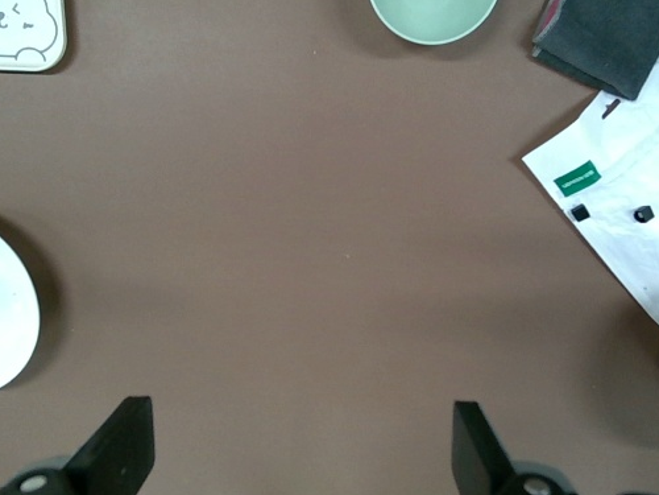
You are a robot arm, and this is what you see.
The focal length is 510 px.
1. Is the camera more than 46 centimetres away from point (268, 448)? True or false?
true
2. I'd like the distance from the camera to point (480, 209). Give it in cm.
roughly 53.8 centimetres
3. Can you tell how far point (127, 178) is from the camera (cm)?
roughly 54.9 centimetres
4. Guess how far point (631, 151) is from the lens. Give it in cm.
roughly 50.9 centimetres
